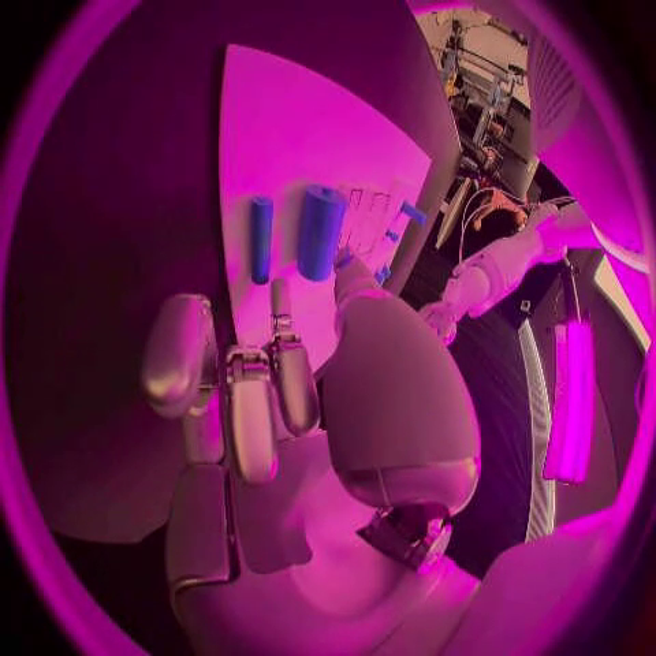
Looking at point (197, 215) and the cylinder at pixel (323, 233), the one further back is the cylinder at pixel (323, 233).
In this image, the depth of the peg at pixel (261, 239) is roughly 0.11 m.
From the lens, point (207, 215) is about 0.09 m away.
